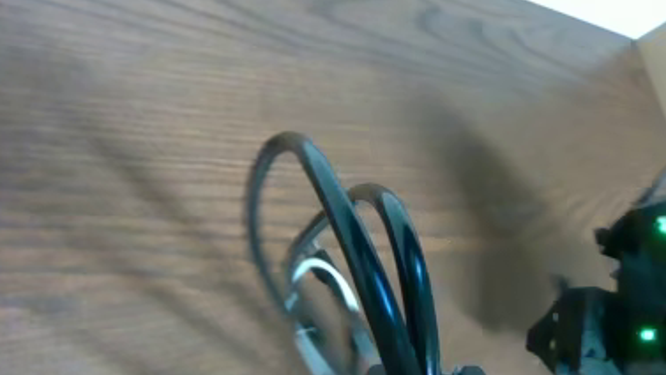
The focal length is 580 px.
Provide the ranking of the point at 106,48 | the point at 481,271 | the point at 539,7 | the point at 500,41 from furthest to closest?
1. the point at 539,7
2. the point at 500,41
3. the point at 481,271
4. the point at 106,48

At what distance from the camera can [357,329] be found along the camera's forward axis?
42.8cm

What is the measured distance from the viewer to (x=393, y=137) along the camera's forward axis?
52.8cm

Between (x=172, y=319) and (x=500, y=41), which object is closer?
(x=172, y=319)

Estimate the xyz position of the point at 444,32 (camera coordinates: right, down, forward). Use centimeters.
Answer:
(12.6, -17.4, 63.8)

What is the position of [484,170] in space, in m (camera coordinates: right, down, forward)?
(0.160, -0.018, 0.586)

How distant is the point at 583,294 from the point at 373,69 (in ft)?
0.935

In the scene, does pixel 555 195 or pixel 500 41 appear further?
pixel 500 41

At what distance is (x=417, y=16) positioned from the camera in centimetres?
62.1

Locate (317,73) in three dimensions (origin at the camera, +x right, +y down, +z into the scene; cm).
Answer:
(-1.1, -9.8, 50.6)

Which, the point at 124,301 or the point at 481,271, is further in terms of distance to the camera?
the point at 481,271

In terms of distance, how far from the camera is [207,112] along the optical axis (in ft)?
1.418

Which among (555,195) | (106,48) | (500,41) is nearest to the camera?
(106,48)

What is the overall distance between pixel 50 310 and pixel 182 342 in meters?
0.072

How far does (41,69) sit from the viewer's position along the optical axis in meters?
0.380

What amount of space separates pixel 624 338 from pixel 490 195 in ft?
0.791

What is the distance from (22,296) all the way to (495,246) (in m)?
0.390

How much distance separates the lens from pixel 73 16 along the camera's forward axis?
1.331 ft

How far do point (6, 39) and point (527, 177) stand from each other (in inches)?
19.11

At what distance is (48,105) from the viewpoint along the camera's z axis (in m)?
0.374

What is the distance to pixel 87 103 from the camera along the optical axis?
0.387 m

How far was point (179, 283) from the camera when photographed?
373 millimetres

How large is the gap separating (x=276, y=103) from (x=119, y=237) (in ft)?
0.536
